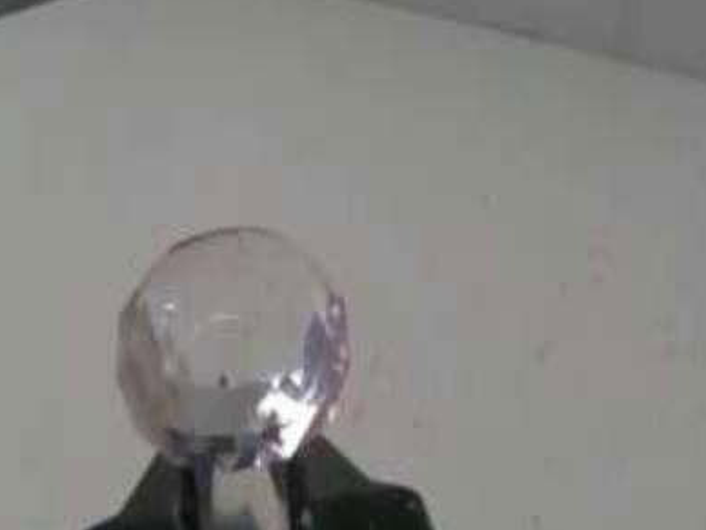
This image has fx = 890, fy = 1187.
Under 20 cm from the camera, pixel (666, 252)? Return a boolean.
False
Under 30 cm from the camera, pixel (210, 61)? Return a boolean.
False
Under 50 cm from the camera, pixel (499, 456)? Return a boolean.
True
Under 60 cm from the camera, pixel (363, 186)? Return a boolean.
True
Under 20 cm from the camera, pixel (282, 19)? Return a boolean.
False
Under 20 cm from the camera, pixel (388, 8)? Return a boolean.
False
